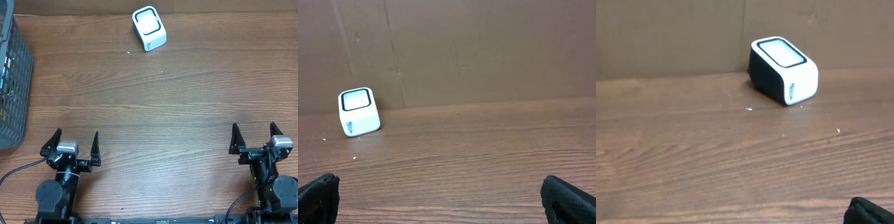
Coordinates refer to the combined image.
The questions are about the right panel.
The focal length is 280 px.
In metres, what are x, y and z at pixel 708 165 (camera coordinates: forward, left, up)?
(0.363, 0.049, -0.070)

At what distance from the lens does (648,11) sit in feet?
1.76

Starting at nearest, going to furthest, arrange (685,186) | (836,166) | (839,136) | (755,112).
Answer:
(685,186)
(836,166)
(839,136)
(755,112)

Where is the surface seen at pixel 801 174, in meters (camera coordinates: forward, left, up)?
(0.364, -0.069, -0.078)

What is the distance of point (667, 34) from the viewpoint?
568 millimetres

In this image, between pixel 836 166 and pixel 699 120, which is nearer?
pixel 836 166

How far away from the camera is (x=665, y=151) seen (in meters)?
0.38

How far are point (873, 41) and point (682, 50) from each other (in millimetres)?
439

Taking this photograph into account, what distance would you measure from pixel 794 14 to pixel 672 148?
15.70 inches

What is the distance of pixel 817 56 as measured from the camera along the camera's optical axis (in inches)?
26.55

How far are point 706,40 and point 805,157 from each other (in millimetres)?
338

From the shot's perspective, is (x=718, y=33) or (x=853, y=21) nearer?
(x=718, y=33)

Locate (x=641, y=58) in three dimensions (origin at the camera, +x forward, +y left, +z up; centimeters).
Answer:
(58.1, 22.6, 11.7)

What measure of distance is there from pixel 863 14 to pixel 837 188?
0.45 m

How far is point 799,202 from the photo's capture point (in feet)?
1.06

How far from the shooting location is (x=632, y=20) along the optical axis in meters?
0.54

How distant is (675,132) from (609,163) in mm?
111

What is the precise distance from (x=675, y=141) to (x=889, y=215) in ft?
1.14

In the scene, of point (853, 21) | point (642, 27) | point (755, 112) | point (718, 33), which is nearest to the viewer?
point (755, 112)

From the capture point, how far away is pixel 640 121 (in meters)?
0.44

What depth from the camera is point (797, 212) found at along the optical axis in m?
0.31

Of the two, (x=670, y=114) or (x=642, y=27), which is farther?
(x=642, y=27)

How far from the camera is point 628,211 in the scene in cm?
28.6
